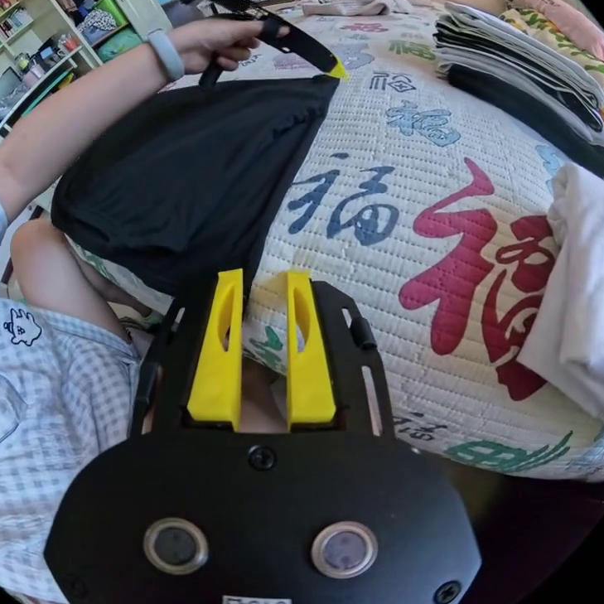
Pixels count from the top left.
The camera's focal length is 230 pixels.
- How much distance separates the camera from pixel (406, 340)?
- 15.6 centimetres
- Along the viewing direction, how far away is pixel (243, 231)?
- 19.4 centimetres
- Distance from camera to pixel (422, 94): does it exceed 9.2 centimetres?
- Yes
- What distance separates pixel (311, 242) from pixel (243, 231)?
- 6.4 centimetres
